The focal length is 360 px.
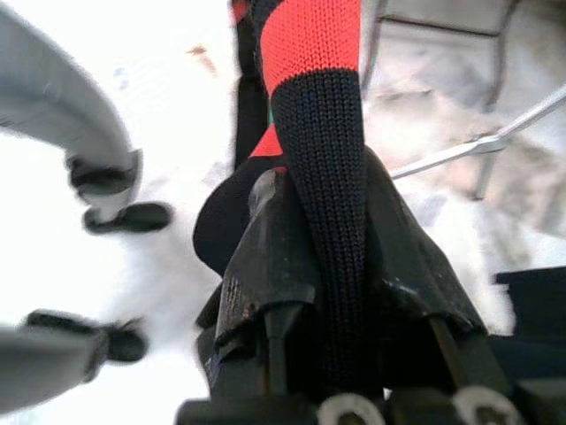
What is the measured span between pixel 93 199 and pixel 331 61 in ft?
1.673

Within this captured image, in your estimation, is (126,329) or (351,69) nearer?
(351,69)

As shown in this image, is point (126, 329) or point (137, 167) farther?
point (126, 329)

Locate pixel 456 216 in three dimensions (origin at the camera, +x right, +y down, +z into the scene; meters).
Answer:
(0.497, 0.026, 1.028)

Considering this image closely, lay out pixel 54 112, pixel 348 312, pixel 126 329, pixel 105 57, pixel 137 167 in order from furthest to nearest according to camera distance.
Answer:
pixel 105 57 → pixel 126 329 → pixel 137 167 → pixel 54 112 → pixel 348 312

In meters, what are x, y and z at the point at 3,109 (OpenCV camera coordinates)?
(-0.216, -0.075, 0.276)

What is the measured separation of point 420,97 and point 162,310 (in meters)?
0.966

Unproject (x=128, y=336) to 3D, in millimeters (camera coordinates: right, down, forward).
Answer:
(-320, 267, 736)

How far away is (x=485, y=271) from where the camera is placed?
39.15 inches

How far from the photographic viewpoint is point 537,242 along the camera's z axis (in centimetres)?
106.2

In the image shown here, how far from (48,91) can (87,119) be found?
5.6 centimetres

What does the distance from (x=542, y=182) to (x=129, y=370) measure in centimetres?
128.1

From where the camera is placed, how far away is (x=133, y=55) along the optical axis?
0.959 metres

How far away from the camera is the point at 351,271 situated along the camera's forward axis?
0.190 ft

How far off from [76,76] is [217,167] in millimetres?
607

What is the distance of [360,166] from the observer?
61mm

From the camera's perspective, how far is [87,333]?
1.496 feet

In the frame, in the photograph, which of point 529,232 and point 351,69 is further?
point 529,232

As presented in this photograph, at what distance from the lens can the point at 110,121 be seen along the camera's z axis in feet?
1.273

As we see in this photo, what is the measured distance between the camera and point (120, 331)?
739mm

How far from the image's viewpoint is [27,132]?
31.5 cm

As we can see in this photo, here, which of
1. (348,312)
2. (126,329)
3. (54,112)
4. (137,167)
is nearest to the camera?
(348,312)

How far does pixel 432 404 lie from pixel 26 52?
33.6cm
